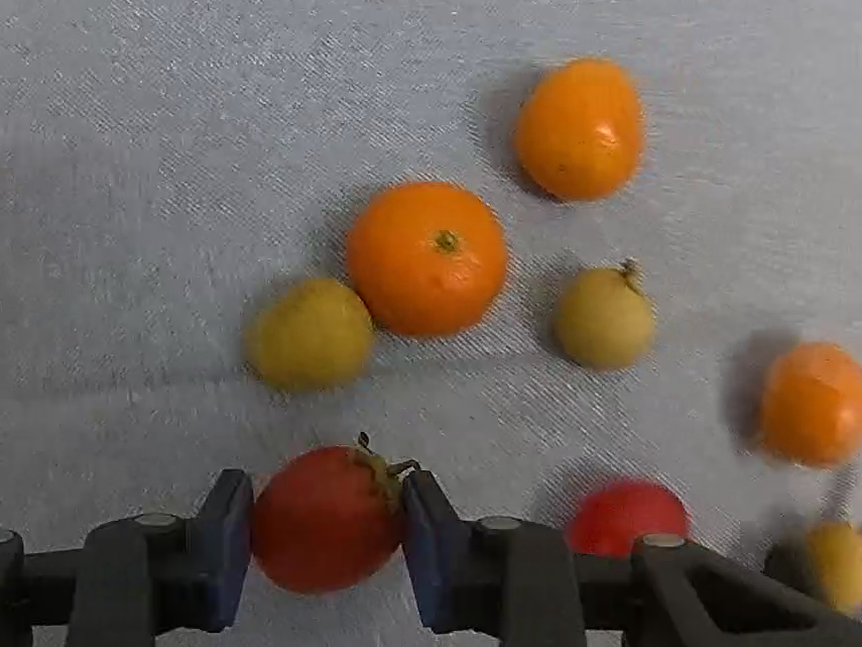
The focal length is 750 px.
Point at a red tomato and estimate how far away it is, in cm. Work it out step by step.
Location: (326, 522)
Edge pixels: (321, 594), (335, 445)
Apparent span = sqrt((335 - 321)^2 + (594 - 445)^2) = 150 px
Real span ≈ 3.0 cm
Distance = focal length * real span / apparent span = 750 * 3.0 / 150 = 15.0 cm
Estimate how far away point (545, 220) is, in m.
0.198
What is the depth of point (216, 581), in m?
0.097
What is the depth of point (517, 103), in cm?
20.4
